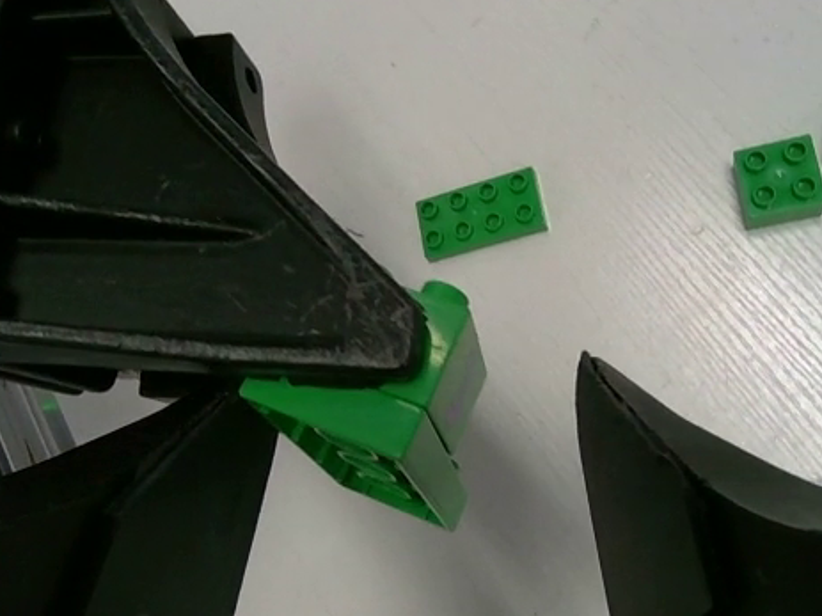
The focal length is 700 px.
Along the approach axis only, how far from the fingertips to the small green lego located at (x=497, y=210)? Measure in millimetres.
170mm

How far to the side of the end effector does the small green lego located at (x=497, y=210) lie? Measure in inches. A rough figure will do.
1in to the right

